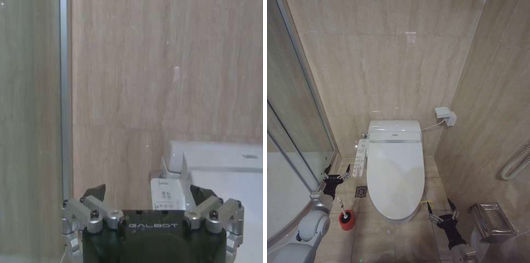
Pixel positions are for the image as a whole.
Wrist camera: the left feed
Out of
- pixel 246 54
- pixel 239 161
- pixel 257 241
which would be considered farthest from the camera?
pixel 246 54

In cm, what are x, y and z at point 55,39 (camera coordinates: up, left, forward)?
(25.1, 27.8, 66.9)

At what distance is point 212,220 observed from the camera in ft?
0.358

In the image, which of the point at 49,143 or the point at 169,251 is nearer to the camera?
the point at 169,251

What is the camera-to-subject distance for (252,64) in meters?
0.679

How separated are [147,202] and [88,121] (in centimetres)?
35.4

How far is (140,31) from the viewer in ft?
2.221

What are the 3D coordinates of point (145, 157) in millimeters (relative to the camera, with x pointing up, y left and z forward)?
(-81, -57, 735)

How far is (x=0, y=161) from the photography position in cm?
71.7

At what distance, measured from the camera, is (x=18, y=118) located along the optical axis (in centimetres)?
70.5

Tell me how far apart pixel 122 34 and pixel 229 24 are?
1.356 feet

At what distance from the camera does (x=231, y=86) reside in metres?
0.696

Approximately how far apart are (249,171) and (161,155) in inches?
14.13

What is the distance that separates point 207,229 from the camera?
0.109m

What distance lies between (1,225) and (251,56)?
1.097 metres

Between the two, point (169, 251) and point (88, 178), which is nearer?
point (169, 251)

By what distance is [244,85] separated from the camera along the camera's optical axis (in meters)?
0.693
